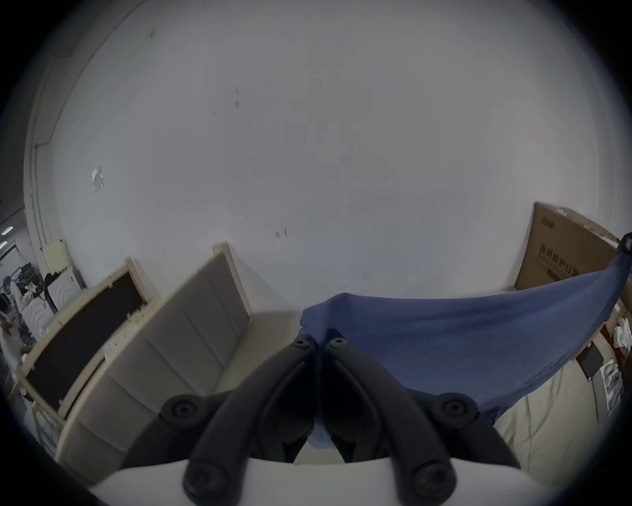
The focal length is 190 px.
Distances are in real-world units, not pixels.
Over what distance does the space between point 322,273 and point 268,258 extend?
237mm

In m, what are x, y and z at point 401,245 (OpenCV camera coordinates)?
(0.333, -0.029, 0.702)

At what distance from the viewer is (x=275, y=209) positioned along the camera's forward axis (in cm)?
70.0

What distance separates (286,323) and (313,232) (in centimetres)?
42.1

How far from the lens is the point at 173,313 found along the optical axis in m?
0.445

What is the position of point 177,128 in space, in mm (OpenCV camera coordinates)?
(-605, -541, 579)

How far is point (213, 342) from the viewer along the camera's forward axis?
1.924 feet

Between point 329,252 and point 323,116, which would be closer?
point 323,116

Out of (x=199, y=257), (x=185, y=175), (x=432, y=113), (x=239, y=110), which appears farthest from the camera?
(x=199, y=257)

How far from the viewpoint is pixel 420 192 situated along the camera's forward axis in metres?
0.605

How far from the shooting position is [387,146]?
0.555 meters

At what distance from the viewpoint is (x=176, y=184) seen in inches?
27.29

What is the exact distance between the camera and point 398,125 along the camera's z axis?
51.5cm

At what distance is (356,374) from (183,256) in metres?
1.071

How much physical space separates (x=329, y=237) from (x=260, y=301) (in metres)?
0.477

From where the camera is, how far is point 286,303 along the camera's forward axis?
893mm

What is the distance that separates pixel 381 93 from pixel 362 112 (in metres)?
0.105

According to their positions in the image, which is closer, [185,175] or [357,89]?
[357,89]

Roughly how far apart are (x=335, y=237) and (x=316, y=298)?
31.0cm

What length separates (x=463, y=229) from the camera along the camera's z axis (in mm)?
636

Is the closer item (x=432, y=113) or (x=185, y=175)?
(x=432, y=113)

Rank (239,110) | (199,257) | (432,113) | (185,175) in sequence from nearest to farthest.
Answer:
(432,113) → (239,110) → (185,175) → (199,257)

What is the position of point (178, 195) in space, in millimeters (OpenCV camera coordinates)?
(-634, -266, 715)
